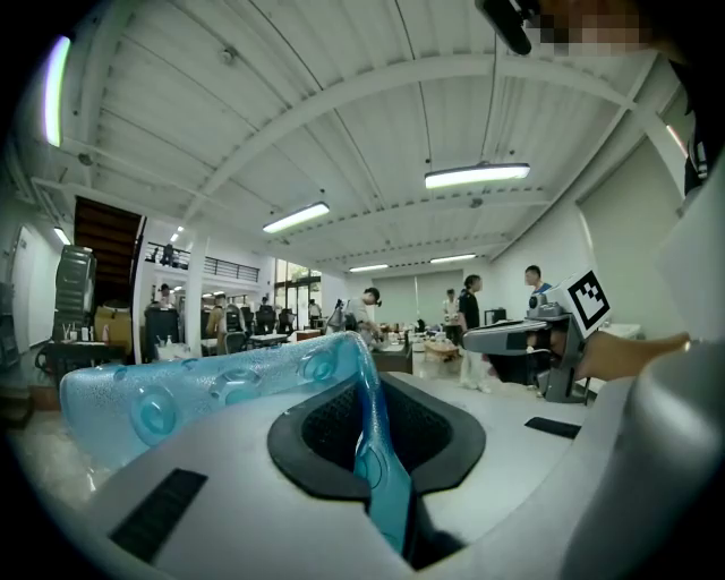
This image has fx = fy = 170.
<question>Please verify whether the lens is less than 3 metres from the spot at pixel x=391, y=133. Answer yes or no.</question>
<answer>Yes.</answer>
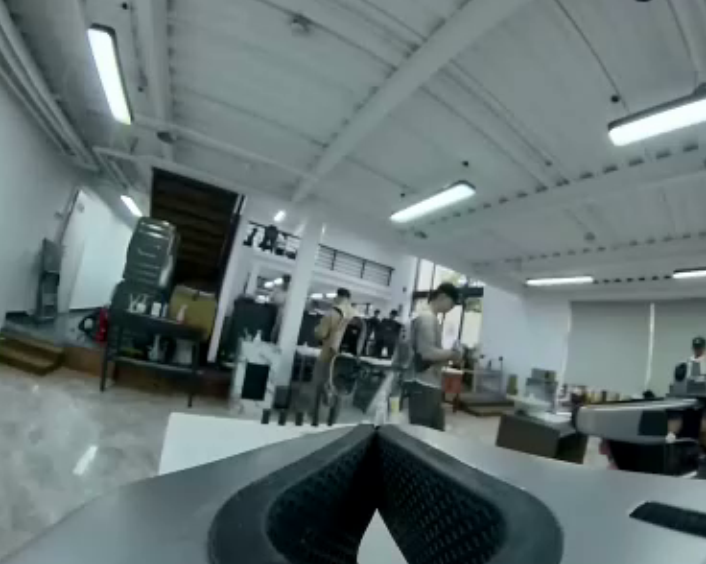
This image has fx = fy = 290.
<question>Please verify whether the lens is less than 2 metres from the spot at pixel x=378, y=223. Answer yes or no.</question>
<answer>No.</answer>
